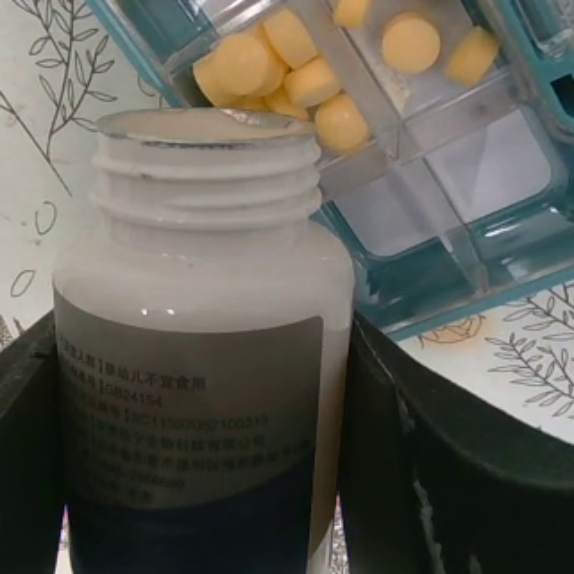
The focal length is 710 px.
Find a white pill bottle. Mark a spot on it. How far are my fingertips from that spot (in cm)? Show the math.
Where the fingertips would meet: at (206, 320), depth ≈ 14.9 cm
White pill bottle: at (202, 306), depth ≈ 9.7 cm
Ahead = object depth - fingertip depth = 9.7 - 14.9 = -5.2 cm
Right of the fingertips ≈ 0.0 cm
Down from the fingertips ≈ -0.9 cm
Straight-line distance = √(ahead² + right² + down²) = √((-5.2)² + 0.0² + (-0.9)²) = 5.3 cm
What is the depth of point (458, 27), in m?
0.124
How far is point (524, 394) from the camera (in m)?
0.174
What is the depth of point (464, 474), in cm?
6.8
